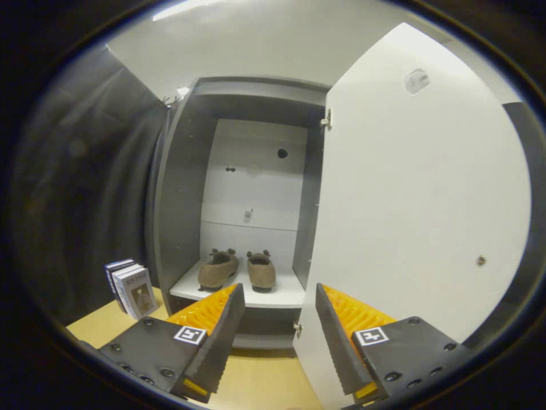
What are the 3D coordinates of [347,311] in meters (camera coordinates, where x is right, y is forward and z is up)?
(0.045, 0.092, -0.076)

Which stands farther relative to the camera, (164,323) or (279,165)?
(279,165)

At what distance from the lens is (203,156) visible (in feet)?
1.898

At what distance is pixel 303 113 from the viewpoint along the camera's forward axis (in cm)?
50.2

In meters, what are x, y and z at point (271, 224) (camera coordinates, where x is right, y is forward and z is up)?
(-0.008, 0.663, -0.078)

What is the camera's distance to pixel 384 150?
0.203 metres

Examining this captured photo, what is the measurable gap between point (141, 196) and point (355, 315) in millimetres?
1135

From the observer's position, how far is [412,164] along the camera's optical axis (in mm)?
154

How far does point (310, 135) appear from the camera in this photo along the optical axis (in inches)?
24.43

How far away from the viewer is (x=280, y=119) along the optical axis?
60.8cm

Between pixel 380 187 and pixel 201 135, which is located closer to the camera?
pixel 380 187

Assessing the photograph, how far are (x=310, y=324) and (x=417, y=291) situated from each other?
30.7 cm

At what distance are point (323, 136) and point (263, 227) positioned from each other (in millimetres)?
405

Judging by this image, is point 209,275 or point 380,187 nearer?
point 380,187

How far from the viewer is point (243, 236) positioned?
2.144ft

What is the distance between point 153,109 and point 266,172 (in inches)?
37.41

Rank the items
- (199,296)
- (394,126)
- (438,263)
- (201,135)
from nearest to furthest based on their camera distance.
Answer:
(438,263)
(394,126)
(199,296)
(201,135)

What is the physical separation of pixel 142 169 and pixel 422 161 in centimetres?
118.3

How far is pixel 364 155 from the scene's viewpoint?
0.248 metres

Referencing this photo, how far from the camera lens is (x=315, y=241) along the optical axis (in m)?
0.393

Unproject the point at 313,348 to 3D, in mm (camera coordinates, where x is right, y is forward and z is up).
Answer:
(81, 285, -361)

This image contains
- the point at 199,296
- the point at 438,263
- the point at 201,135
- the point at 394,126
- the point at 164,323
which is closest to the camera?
the point at 164,323

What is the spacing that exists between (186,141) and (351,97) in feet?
1.285
